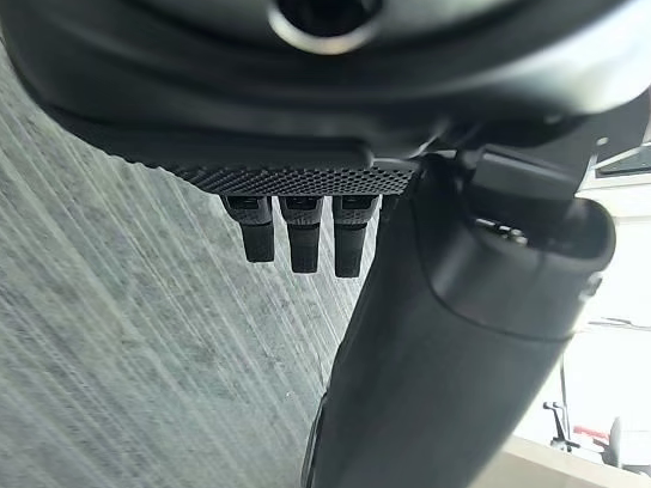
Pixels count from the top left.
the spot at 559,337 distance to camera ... 6.3 cm
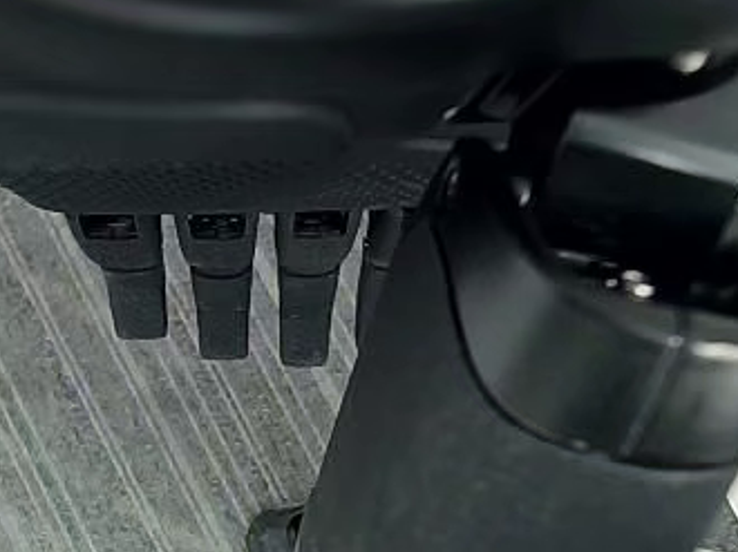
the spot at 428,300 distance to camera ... 6.3 cm
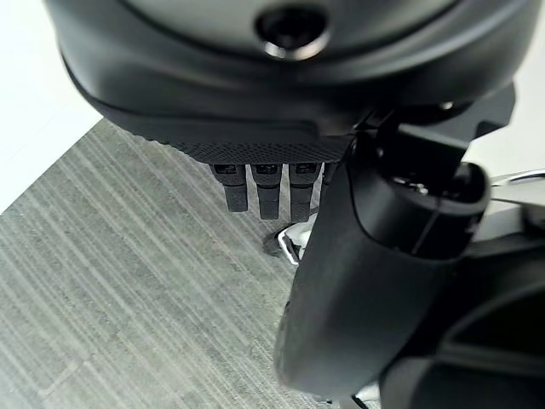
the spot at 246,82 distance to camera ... 5.0 cm
